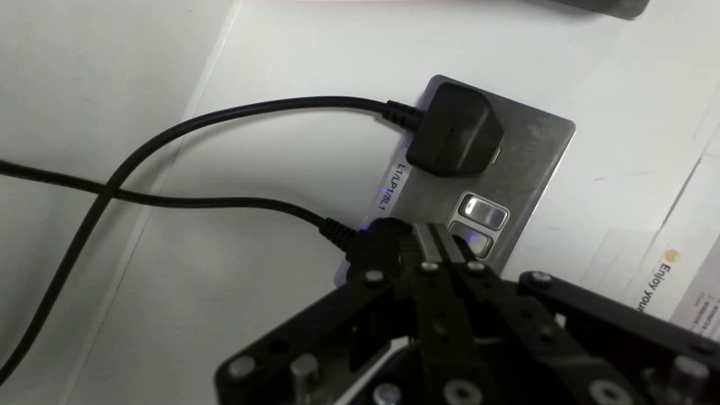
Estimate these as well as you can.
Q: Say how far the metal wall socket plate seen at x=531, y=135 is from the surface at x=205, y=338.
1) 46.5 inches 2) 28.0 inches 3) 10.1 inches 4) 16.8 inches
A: 3
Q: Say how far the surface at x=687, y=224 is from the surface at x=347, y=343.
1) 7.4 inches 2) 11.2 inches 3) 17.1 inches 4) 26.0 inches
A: 1
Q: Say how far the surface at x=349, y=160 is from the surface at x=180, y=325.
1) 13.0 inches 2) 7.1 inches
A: 2
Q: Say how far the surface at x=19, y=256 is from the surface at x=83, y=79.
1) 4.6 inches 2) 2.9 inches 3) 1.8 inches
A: 1
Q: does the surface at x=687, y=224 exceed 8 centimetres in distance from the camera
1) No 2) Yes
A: 2
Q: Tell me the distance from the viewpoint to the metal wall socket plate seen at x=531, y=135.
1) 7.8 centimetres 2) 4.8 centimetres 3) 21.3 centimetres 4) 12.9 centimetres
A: 3
